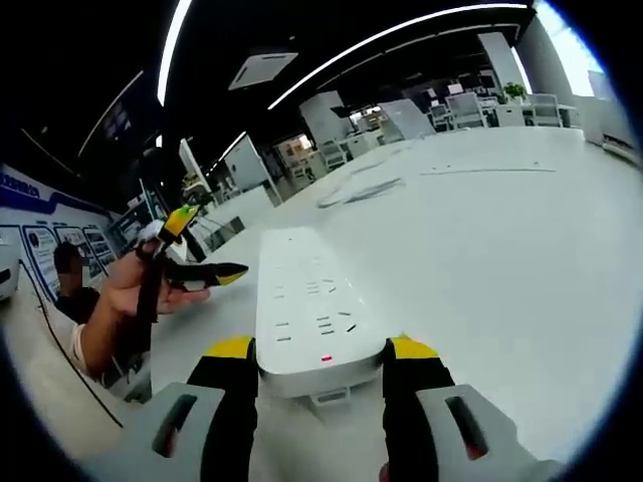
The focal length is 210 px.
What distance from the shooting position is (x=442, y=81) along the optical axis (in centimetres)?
365.5

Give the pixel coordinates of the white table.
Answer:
(523, 261)

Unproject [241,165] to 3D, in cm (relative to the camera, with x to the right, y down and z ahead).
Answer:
(-103.5, -104.1, 250.1)

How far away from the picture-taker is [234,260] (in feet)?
1.356

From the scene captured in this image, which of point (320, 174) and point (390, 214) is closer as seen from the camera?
point (390, 214)

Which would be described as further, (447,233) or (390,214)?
(390,214)

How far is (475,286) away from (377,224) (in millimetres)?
174

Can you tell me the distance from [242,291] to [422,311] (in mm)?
235

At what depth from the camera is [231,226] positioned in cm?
198.3

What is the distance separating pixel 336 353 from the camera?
8.9 cm

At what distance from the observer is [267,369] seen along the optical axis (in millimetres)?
79

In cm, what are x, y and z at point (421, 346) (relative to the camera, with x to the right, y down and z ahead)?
(4.6, 4.7, 8.1)

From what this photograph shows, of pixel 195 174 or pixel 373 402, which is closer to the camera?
pixel 373 402

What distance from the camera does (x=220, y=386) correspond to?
2.55 inches

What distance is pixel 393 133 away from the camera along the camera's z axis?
2.921m

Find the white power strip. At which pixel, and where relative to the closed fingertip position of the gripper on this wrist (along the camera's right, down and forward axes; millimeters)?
(306, 302), offset (-20, -19, 1)

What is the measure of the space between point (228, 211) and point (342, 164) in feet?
8.324

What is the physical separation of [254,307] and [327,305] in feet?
0.466

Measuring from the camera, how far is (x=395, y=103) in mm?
1126
